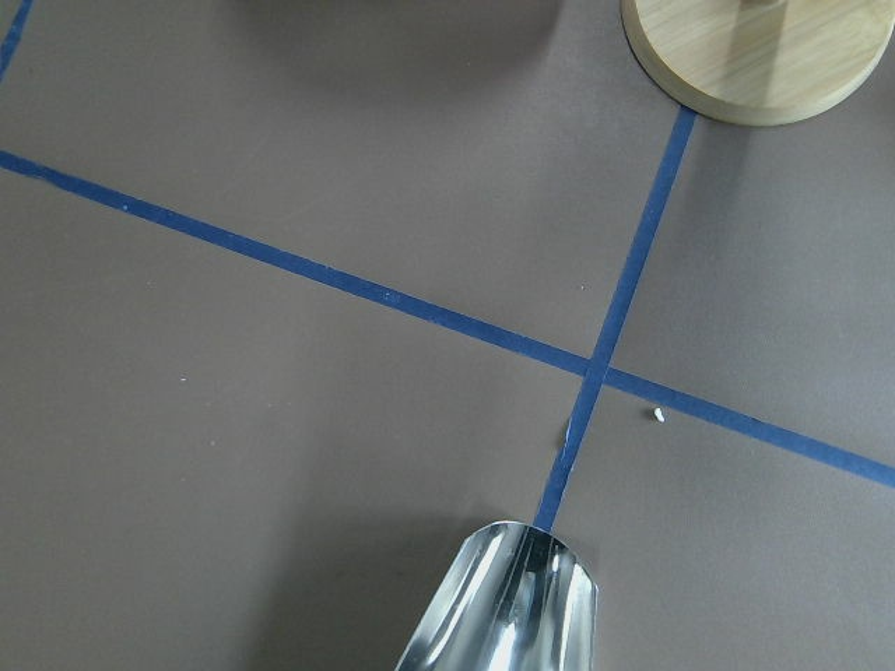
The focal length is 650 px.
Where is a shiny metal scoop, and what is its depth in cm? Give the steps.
Position in the image: (513, 601)
Edges: (435, 596), (596, 596)
Span in the image = 596 - 435 = 161 px
Physical span ~ 8.3 cm
Distance from the camera = focal length * physical span / span in the image = 650 * 8.3 / 161 = 33.5 cm
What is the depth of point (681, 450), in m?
0.34
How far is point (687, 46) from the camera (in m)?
0.36
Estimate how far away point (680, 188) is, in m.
0.36
